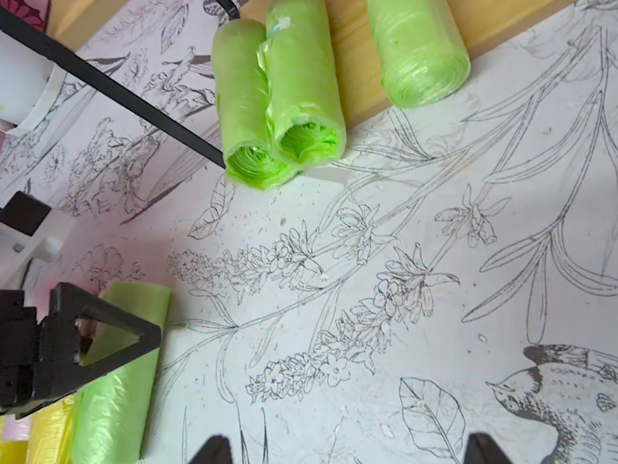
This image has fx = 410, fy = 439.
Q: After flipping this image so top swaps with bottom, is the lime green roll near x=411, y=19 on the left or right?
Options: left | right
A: right
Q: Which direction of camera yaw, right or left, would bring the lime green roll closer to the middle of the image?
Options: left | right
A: right
